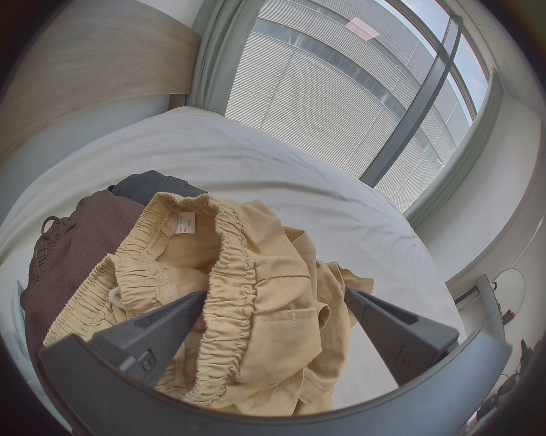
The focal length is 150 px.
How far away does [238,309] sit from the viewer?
0.239 feet

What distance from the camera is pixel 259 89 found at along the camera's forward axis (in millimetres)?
808

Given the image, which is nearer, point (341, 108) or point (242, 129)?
point (242, 129)

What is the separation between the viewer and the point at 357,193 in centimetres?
75.8

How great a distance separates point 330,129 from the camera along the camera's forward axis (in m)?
1.01

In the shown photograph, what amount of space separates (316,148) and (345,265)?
1.09 m

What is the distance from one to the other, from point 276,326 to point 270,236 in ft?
0.23

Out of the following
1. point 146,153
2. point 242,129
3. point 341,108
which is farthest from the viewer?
point 341,108

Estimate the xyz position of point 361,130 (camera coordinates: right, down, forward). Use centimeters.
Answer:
(73.6, -73.4, 99.7)

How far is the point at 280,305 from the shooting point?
0.283 ft

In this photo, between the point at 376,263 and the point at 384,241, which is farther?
the point at 384,241

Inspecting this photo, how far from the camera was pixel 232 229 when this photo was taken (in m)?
0.10

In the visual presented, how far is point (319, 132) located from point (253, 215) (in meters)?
1.19

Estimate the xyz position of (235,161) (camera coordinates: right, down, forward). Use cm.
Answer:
(-11.1, -16.9, 41.5)

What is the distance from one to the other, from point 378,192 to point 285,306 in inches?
59.61

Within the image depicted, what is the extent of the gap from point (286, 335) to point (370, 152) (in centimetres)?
152.4

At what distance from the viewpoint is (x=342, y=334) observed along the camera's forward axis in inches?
4.96

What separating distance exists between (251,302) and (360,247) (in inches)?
15.69

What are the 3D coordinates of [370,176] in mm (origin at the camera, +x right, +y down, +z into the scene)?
(907, -396, 1196)

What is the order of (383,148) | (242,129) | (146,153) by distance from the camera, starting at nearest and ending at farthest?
1. (146,153)
2. (242,129)
3. (383,148)

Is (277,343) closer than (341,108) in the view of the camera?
Yes

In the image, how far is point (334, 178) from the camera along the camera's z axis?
0.76 metres

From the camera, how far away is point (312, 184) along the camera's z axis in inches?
20.69
